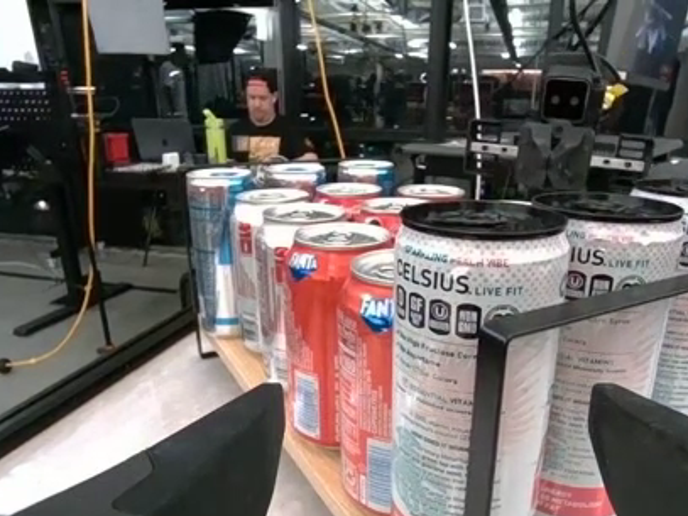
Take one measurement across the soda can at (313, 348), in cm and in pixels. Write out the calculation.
Real size ~ 12.6 cm
Edges: (293, 427), (345, 224)
Size in the image = sqrt((345 - 293)**2 + (427 - 224)**2) = 210 px
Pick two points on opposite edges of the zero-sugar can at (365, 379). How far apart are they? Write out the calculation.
Real size ~ 12.3 cm
Edges: (365, 254), (365, 508)
Size in the image = 508 - 254 = 254 px
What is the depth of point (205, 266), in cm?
44.8
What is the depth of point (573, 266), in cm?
19.0
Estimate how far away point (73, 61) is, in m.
1.955
